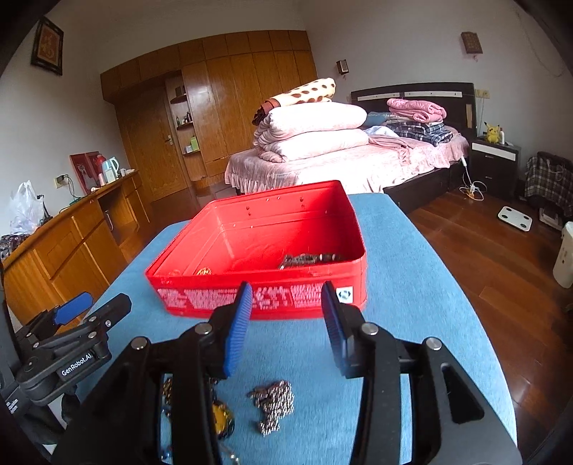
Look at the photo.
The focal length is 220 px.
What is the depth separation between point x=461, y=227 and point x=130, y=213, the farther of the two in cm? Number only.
52.4
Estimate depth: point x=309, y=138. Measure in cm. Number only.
113.4
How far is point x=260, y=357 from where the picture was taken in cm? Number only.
18.0
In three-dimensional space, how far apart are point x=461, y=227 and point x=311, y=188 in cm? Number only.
129.1
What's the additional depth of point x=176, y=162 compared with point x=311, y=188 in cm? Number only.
297.6
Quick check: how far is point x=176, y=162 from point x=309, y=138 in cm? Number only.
309.8
